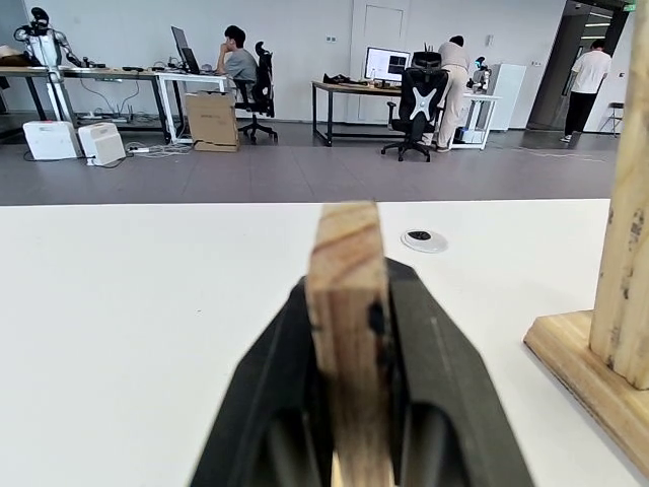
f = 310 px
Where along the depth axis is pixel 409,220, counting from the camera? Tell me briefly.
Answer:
42.2 cm from the camera.
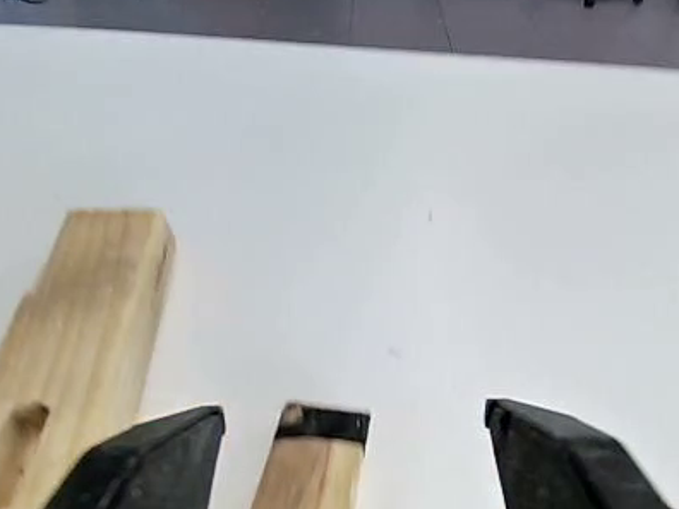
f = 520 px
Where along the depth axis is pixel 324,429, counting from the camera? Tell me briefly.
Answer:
14.4 cm from the camera.
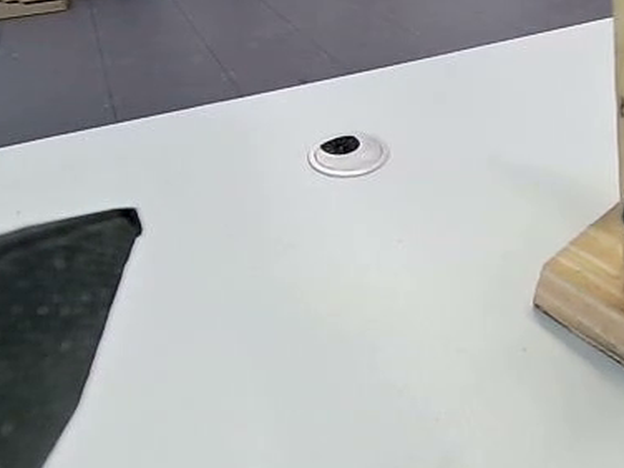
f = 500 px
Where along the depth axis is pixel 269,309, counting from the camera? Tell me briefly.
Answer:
29.1 cm from the camera.
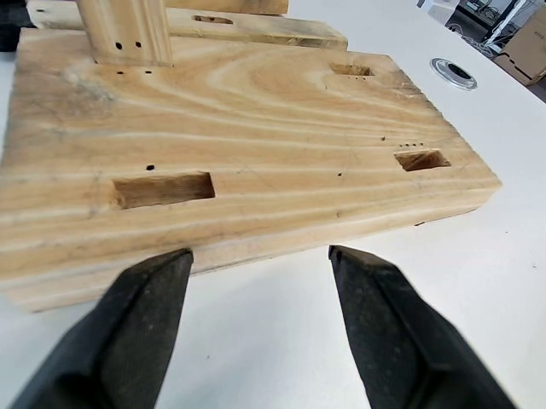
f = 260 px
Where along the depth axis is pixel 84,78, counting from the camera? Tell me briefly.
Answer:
12.6 cm from the camera.
